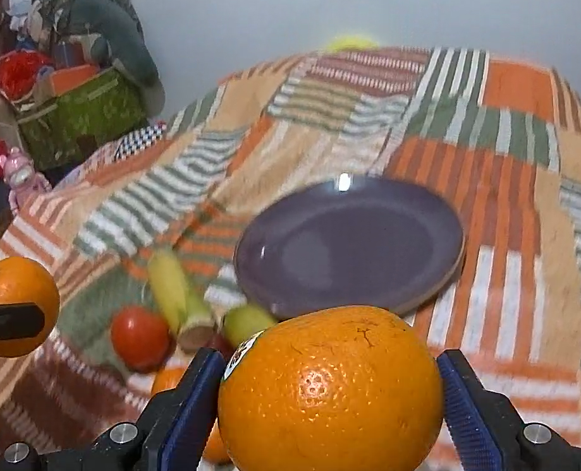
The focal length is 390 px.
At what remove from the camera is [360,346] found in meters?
0.092

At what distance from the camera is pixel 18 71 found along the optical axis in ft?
4.309

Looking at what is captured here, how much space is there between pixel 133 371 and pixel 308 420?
232mm

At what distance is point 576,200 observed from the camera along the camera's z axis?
0.362 meters

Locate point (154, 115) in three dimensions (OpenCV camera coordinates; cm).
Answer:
(-66.7, -58.8, 176.2)

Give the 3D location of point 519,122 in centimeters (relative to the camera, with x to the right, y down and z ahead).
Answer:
(30.3, -15.8, 44.4)

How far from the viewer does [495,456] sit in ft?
0.197

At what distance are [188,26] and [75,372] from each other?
1531 millimetres

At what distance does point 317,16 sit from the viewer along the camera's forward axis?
1.250 meters

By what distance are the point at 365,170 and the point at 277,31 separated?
1146mm

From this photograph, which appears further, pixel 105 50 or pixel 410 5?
pixel 105 50

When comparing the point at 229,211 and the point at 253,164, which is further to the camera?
the point at 253,164

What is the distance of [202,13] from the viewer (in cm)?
136.7

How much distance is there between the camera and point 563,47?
97.1cm

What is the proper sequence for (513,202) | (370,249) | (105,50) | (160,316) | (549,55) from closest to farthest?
(160,316) < (370,249) < (513,202) < (549,55) < (105,50)

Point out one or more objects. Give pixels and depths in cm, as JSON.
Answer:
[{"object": "grey stuffed toy", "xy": [117, 31], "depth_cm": 137.1}]

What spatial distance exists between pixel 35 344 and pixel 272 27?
142.3cm

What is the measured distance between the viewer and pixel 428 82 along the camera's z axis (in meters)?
0.556
